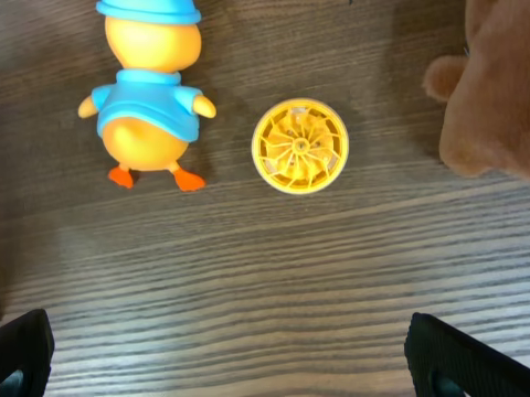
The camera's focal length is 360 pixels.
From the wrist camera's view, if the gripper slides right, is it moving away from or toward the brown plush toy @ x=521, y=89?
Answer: toward
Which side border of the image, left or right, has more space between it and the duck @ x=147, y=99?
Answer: right
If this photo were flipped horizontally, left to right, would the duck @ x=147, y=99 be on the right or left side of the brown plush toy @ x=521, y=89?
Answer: right
